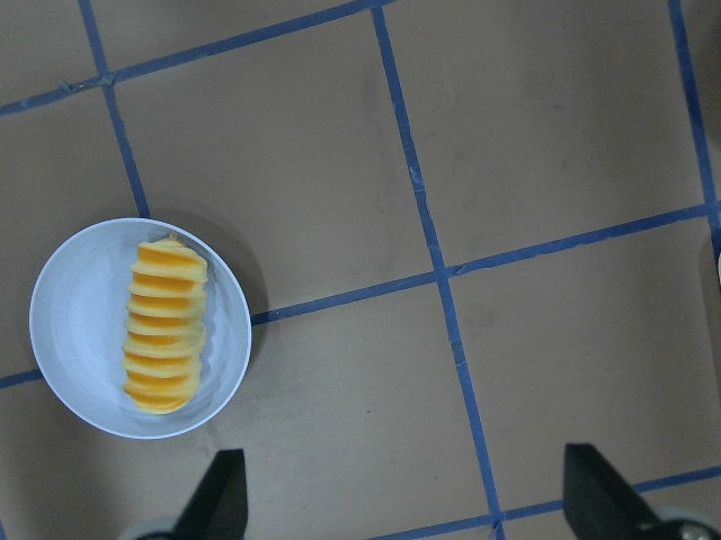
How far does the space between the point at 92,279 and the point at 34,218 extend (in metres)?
0.08

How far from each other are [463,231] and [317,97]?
172mm

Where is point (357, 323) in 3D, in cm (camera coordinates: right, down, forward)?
(-0.5, 4.9, 47.6)

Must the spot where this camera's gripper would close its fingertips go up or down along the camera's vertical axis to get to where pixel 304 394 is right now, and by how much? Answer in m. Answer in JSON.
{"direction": "down", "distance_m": 0.058}

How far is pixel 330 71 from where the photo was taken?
17.64 inches

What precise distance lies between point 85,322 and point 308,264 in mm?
216

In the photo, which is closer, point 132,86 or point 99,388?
point 132,86

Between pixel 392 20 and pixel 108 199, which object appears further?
pixel 108 199

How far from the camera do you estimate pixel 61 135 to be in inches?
18.37

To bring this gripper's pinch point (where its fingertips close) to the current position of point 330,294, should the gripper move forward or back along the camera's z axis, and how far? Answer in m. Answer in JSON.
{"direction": "forward", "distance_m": 0.314}

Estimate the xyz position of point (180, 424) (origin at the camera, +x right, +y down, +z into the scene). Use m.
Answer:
(-0.165, 0.140, 0.474)

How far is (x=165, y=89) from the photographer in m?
0.46

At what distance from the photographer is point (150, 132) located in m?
0.46

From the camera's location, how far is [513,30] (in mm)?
438

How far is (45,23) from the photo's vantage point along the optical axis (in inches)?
17.88

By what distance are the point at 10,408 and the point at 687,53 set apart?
692mm

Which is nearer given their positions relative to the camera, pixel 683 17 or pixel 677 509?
pixel 683 17

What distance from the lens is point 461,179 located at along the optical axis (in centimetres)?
45.5

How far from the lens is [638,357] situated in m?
0.47

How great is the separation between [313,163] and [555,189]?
0.693 ft

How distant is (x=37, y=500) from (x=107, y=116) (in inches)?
14.98

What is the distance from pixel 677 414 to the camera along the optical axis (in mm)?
474

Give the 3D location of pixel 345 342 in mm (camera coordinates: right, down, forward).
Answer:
(-16, 66, 479)

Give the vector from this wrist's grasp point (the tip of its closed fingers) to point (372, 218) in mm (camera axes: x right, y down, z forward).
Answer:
(-3, -103, 303)

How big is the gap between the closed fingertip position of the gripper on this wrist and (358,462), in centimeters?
35.6
